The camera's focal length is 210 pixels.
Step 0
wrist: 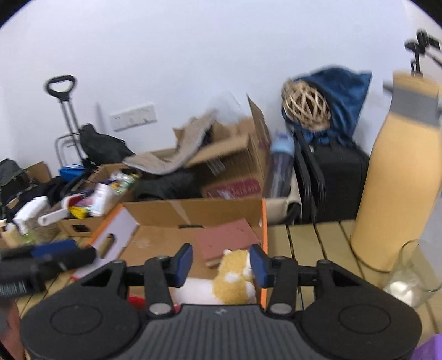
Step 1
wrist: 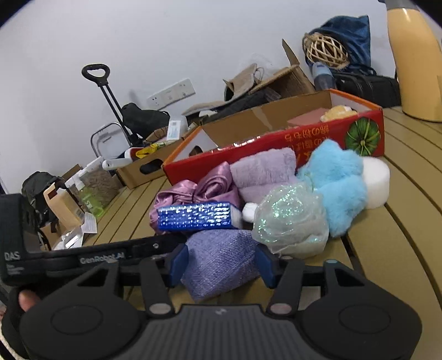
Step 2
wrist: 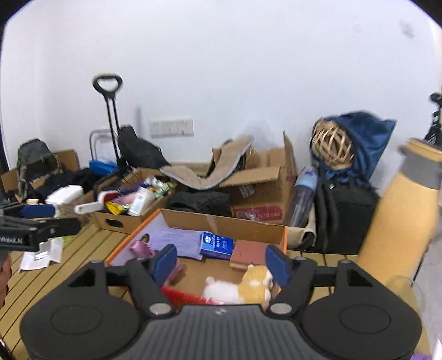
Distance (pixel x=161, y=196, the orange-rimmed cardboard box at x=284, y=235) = 37.0 centimetres
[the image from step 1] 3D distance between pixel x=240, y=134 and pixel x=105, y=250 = 39.4 centimetres
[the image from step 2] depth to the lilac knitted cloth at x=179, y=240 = 46.2 centimetres
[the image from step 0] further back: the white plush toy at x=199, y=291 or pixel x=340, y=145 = pixel x=340, y=145
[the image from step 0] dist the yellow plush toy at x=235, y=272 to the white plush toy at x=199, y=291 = 5.4 centimetres
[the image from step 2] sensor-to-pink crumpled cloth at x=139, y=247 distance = 38.5 centimetres
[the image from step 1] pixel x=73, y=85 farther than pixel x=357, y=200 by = 73.6 centimetres
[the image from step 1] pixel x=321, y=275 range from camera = 8.2 centimetres
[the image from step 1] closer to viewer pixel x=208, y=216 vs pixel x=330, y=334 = pixel x=330, y=334
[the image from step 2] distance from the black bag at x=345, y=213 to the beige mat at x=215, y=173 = 43.7 centimetres
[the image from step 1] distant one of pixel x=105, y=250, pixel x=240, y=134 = pixel x=240, y=134
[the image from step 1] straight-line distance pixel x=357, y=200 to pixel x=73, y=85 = 145.9 centimetres
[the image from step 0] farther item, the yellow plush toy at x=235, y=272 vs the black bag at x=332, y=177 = the black bag
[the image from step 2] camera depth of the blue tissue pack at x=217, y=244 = 44.3 centimetres
